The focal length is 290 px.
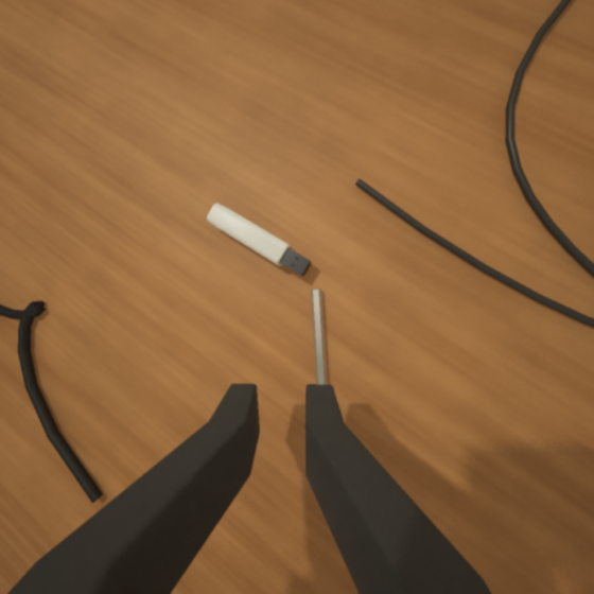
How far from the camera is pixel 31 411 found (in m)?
0.165

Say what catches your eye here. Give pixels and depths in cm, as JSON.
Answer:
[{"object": "plug", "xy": [258, 239], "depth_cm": 13.1}]

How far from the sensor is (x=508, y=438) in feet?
0.388

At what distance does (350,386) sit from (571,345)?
0.089m

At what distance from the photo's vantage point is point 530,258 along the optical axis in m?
0.119

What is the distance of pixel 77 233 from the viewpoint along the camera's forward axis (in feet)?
0.534

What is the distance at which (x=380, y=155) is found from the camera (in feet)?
0.433

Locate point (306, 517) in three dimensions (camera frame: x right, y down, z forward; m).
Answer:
(0.004, 0.102, 0.133)

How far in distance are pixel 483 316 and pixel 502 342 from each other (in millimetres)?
13

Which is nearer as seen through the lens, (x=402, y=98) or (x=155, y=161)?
(x=402, y=98)

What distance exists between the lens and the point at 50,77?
6.70 inches

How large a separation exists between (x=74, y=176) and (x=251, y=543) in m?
0.216

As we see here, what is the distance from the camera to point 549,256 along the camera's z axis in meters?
0.118

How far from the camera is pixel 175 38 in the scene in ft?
0.507

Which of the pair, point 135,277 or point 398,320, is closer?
point 398,320

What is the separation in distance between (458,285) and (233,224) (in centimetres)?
10.3

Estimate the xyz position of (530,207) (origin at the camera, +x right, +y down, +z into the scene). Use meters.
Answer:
(0.097, -0.037, 0.119)
